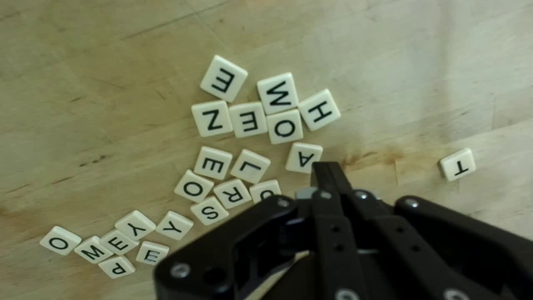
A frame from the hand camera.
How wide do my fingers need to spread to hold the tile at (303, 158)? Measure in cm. 1.9
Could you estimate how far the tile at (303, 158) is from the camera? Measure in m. 0.185
